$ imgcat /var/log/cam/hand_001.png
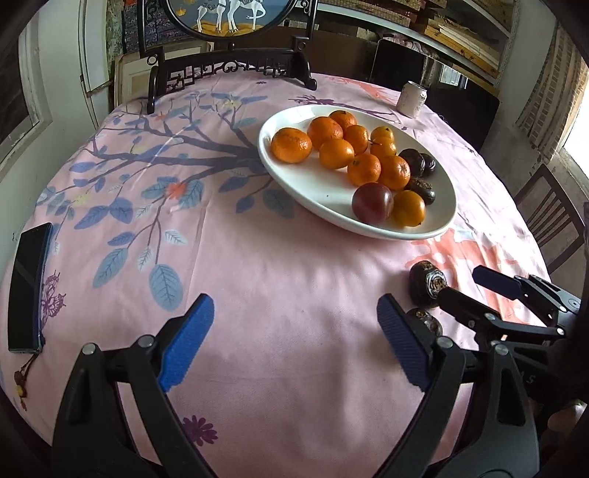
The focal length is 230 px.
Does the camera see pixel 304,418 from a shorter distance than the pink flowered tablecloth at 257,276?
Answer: Yep.
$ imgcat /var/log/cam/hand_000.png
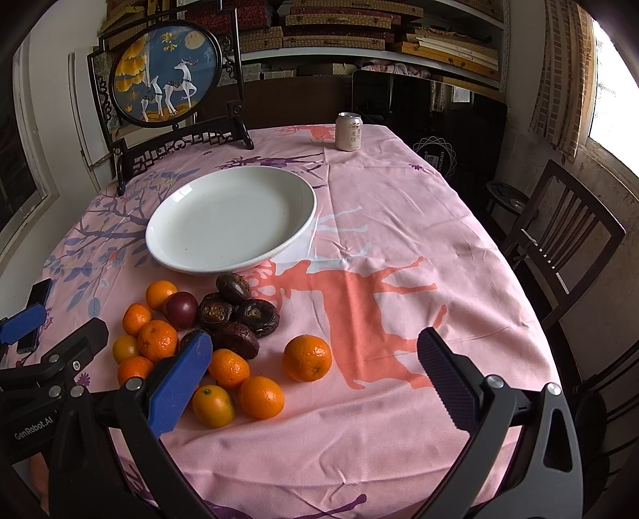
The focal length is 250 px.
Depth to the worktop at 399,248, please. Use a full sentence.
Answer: From the viewpoint of this photo, the worktop at 399,248 is 31.0 cm away.
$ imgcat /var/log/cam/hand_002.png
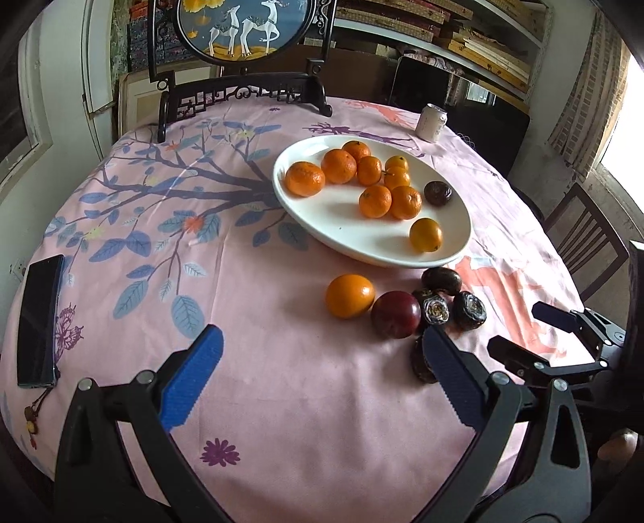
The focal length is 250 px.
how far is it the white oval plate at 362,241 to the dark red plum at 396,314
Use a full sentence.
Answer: The real-world distance between the white oval plate at 362,241 and the dark red plum at 396,314 is approximately 9.7 cm.
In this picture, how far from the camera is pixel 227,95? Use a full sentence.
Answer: Relative to the camera, pixel 227,95 sits at a depth of 43.5 cm.
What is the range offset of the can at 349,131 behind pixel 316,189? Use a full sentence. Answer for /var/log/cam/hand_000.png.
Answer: Along the optical axis, the can at 349,131 is offset behind pixel 316,189 by 10.3 cm.
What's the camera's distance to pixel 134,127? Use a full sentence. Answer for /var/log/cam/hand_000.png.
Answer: Along the camera's viewing axis, pixel 134,127 is 102.1 cm out.
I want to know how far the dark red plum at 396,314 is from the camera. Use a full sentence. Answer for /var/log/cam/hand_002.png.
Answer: The camera sees the dark red plum at 396,314 at a depth of 17.9 cm.
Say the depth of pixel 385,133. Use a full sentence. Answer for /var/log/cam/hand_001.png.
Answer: Pixel 385,133 sits 27.9 cm from the camera.
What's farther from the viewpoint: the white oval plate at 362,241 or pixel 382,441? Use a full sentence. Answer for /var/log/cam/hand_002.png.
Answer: Out of the white oval plate at 362,241 and pixel 382,441, the one further from the camera is the white oval plate at 362,241.
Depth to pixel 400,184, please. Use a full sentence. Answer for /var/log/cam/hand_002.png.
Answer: The depth of pixel 400,184 is 30.5 cm.
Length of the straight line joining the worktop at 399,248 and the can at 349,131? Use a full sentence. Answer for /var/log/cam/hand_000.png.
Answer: Between the worktop at 399,248 and the can at 349,131, the distance is 35.4 cm.
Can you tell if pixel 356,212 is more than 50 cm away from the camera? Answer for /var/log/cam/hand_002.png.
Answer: Nope.
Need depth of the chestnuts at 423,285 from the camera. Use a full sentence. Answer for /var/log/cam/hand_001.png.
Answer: Seen from the camera, the chestnuts at 423,285 lies at a depth of 16.4 cm.
